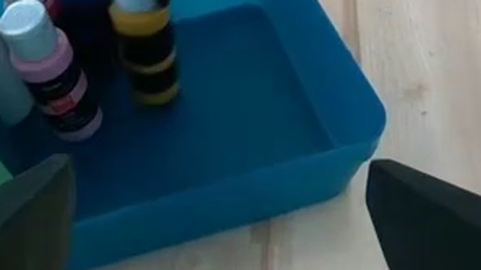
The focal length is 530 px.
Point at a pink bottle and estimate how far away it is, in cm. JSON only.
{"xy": [46, 65], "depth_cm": 28.5}
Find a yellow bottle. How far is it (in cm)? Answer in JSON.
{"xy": [143, 26], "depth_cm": 28.6}
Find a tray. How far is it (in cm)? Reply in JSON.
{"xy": [200, 165], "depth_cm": 31.9}
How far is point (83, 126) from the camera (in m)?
0.330
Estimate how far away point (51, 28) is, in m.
0.280
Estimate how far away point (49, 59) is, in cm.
28.5
